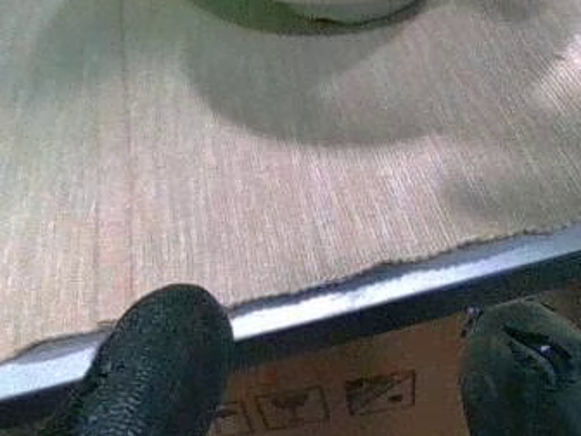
what is distance of the spot at (128, 215) to the camera
(in metres) Answer in a sentence.
The photo places the spot at (128, 215) at a depth of 0.25 metres.
Using depth, how far is the spot at (128, 215) from the spot at (57, 85), in metres? Answer in a sentence.
Measured in 3D, the distance from the spot at (128, 215) to the spot at (57, 85) is 0.09 metres.
What's the z-distance of the spot at (498, 286) from the camera, in metres? Answer in a sentence.
In camera coordinates, the spot at (498, 286) has a depth of 0.22 metres.
Based on this photo, what's the distance between the spot at (239, 127) and the spot at (498, 286), in metres? Answer in a sentence.
The vector from the spot at (239, 127) to the spot at (498, 286) has a length of 0.11 metres.
For this image, determine the depth of the spot at (239, 127). (in metres) Answer in a sentence.
The distance from the camera to the spot at (239, 127) is 0.27 metres.
From the camera's point of view, is the spot at (57, 85) or the spot at (466, 149) farther away? Answer in a sentence.
Of the spot at (466, 149) and the spot at (57, 85), the camera is farther from the spot at (57, 85).
Work out how far the spot at (336, 135) is from the camera's viewpoint. (in metres) Answer in a sentence.
The spot at (336, 135) appears at a camera distance of 0.26 metres.
